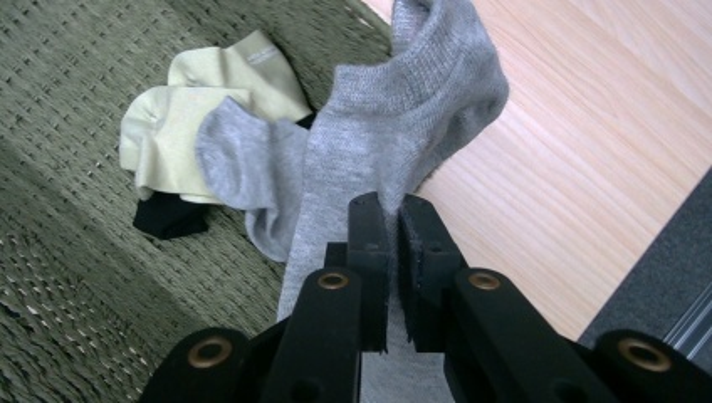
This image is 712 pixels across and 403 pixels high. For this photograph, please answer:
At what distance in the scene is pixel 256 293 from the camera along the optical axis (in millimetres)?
282

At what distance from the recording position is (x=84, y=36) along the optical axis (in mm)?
291

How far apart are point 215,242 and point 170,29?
0.18 m

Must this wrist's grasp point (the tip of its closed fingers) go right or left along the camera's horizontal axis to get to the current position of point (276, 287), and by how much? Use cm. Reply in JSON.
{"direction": "left", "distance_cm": 7.0}

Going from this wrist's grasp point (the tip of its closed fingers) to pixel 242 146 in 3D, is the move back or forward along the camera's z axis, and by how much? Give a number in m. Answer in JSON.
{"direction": "forward", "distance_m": 0.126}

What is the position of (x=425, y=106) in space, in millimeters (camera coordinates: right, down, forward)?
(19, -25, 97)

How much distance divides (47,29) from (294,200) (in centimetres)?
25.6

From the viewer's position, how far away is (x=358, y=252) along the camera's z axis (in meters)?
0.08

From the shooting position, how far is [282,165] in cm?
24.0

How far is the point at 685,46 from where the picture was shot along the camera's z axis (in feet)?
1.01

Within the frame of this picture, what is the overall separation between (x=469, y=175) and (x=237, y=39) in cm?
21.8

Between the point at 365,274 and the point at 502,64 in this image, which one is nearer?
the point at 365,274

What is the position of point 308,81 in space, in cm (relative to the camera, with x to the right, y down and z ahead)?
(-3.8, -9.6, 29.2)

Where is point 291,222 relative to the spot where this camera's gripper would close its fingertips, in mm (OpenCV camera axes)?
(-49, 7, 115)

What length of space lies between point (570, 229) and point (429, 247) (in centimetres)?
27.0

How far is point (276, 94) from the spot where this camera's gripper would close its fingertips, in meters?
0.20

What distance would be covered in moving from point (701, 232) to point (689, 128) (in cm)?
94.4

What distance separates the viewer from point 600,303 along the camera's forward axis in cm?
29.4

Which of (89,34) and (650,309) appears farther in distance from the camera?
(650,309)

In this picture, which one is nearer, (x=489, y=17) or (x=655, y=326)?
(x=489, y=17)

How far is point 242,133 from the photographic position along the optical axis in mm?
238

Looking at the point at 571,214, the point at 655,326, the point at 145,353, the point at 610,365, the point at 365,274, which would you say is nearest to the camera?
the point at 610,365

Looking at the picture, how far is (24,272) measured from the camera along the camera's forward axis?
248 millimetres

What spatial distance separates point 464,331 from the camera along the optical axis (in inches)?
2.58

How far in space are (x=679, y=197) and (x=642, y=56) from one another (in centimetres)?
12.2

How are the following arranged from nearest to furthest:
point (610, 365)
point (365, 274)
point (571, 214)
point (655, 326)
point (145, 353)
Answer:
1. point (610, 365)
2. point (365, 274)
3. point (145, 353)
4. point (571, 214)
5. point (655, 326)

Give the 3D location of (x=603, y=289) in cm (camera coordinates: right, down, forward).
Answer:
(20.2, 7.2, 29.5)
